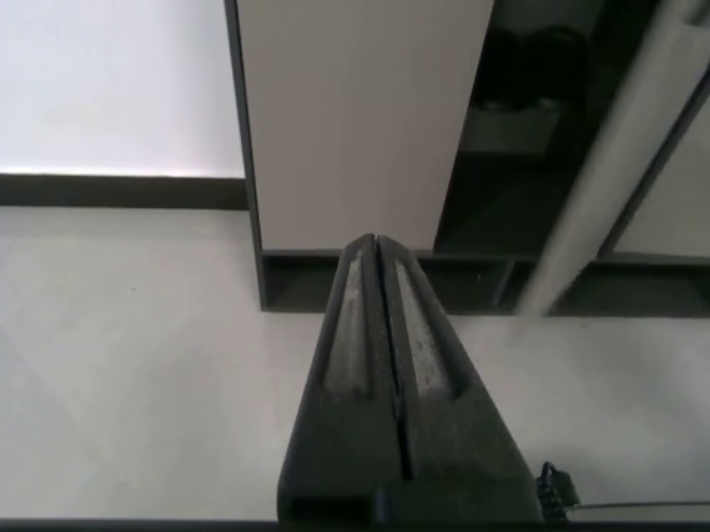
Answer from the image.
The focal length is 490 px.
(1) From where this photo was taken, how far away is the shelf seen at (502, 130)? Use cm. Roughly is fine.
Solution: It's about 57 cm away.
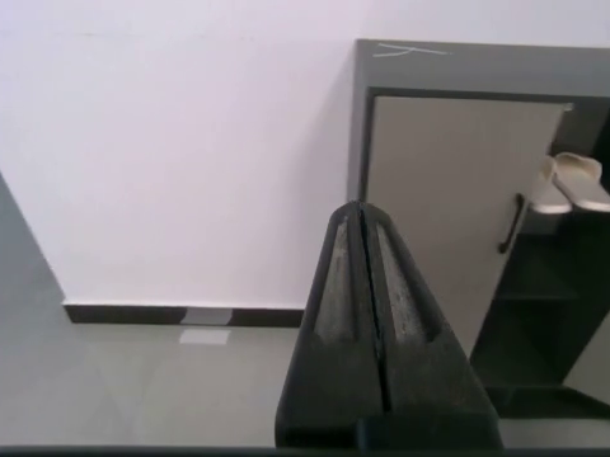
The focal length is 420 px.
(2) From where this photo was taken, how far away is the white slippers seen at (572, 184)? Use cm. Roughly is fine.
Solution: It's about 46 cm away.
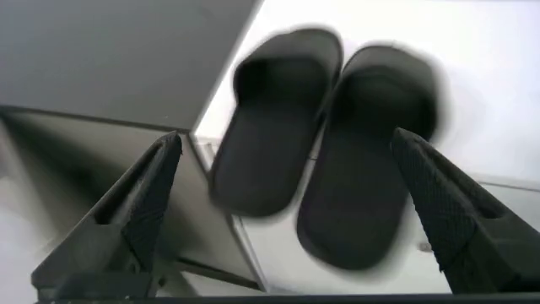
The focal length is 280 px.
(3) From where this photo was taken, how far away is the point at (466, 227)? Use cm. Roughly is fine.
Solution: It's about 8 cm away.
